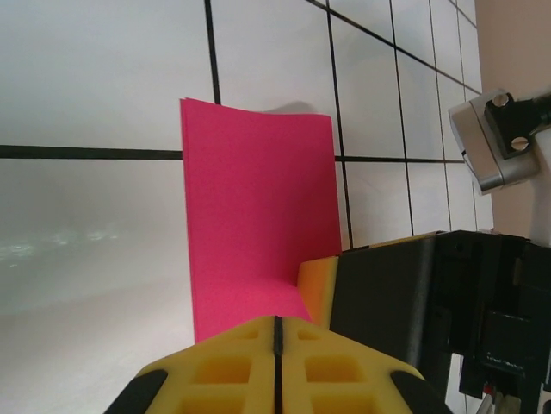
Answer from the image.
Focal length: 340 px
Question: Could you check which is nearer to the camera, the surface at column 127, row 84 or the red paper at column 259, row 216?
Answer: the surface at column 127, row 84

Question: Report the point-to-point distance between the surface at column 298, row 156 and the red paper at column 259, row 216.
Answer: roughly 4.5 cm

Question: Is the gap between the camera and the surface at column 25, row 23 smaller than 4.4 cm? Yes or no?
Answer: no

Question: Which has the larger depth value, the surface at column 298, row 156 or the surface at column 312, row 268?
Answer: the surface at column 298, row 156

Question: Estimate how far from the lens the surface at column 529, row 76 is.
Answer: roughly 51.3 cm

